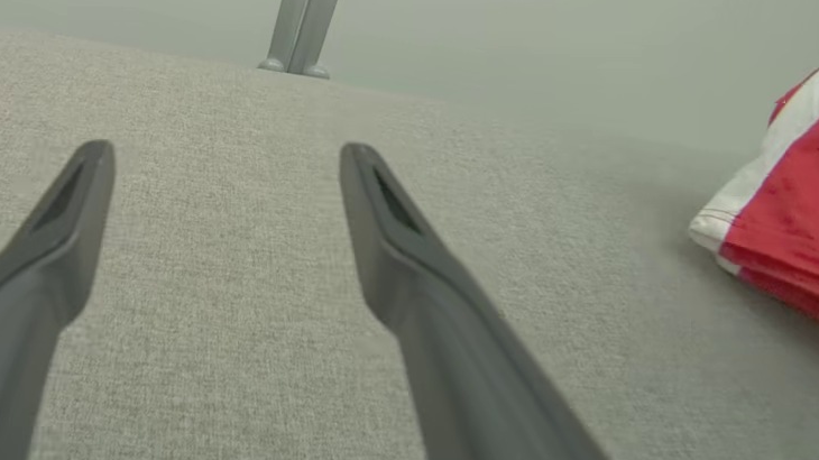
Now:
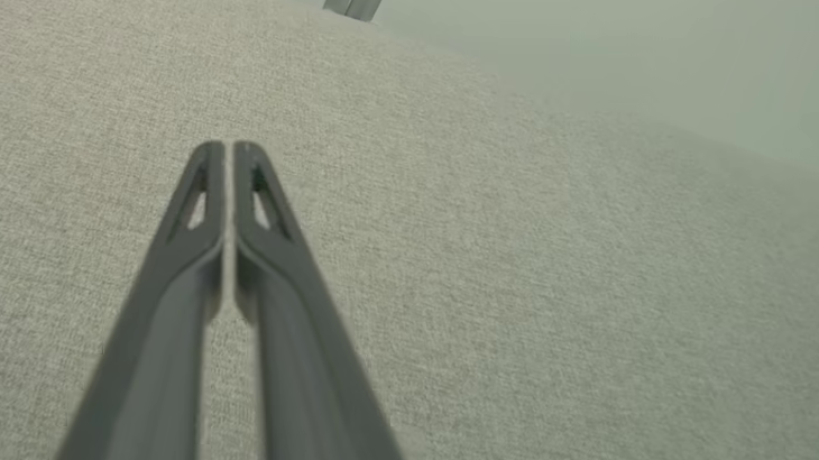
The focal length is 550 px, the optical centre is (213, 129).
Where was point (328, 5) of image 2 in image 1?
[272, 53]
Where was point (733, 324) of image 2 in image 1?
[705, 356]
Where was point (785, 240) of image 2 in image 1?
hidden
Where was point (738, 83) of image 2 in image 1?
[683, 73]
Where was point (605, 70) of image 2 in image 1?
[552, 79]
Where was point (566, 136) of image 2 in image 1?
[509, 169]
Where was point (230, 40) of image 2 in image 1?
[150, 123]
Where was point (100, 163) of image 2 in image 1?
hidden
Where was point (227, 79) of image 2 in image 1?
[145, 168]
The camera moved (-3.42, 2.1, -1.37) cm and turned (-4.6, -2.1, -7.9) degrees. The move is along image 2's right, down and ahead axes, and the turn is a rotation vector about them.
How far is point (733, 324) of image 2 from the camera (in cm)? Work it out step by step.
Same point in image 1: (705, 356)
Lens distortion: too large to triangulate
Depth by eye ≈ 26.4 cm
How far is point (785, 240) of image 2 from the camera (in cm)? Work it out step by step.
Same point in image 1: hidden, so can't triangulate
Depth by eye ≈ 34.8 cm
